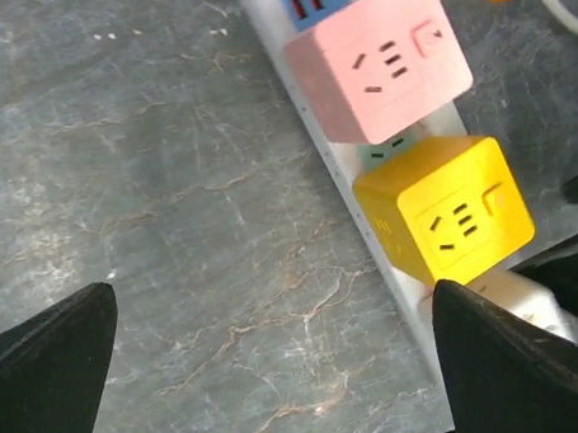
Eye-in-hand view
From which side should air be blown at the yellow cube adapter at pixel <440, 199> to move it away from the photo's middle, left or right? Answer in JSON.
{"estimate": "left"}
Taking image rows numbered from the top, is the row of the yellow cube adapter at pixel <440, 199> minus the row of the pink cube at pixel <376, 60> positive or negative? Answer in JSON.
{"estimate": "positive"}
